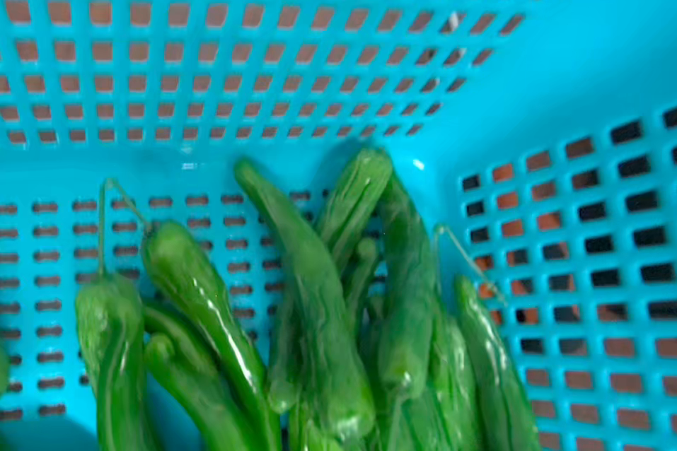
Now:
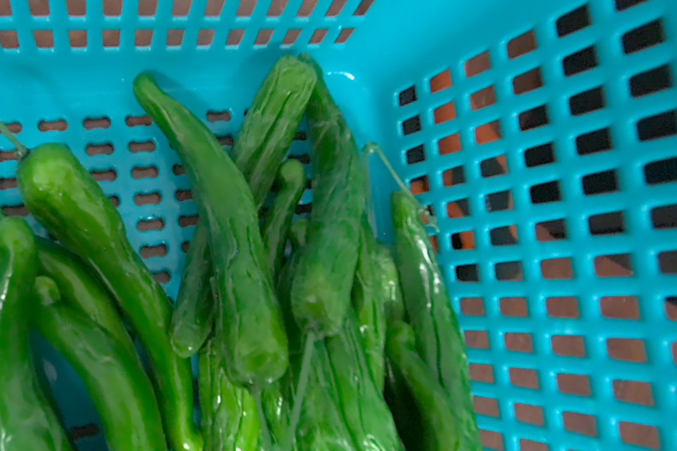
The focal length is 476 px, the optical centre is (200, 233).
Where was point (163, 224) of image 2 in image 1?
[251, 290]
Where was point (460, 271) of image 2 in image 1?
[525, 343]
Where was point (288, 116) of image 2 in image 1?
[366, 200]
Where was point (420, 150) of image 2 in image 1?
[484, 231]
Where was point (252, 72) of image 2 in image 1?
[332, 159]
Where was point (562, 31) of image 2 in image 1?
[616, 140]
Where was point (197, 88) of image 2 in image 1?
[282, 172]
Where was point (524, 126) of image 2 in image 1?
[583, 218]
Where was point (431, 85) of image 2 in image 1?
[494, 175]
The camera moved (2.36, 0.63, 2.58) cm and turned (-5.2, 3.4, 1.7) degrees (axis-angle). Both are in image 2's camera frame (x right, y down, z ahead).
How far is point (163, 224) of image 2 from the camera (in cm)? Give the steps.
In image 1: (251, 290)
Lens distortion: small
With the camera's turn undone = (251, 290) rotated by (5.2, -3.4, -1.7) degrees = (223, 245)
Disparity in x = 223 - 163 = 60 px
Pixels from centre = 223 - 200 = 23 px
Depth = (focal length * move right - pixels from centre * move ahead) / disparity = (476 * 2.36 - 23 * 2.58) / 60 = (1123.36 - 59.34) / 60 = 1064.02 / 60 = 17.7 cm
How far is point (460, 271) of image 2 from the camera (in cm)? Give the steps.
In image 1: (525, 343)
Lens distortion: small, but non-square pixels can throw off triangulation
Depth ≈ 17.0 cm
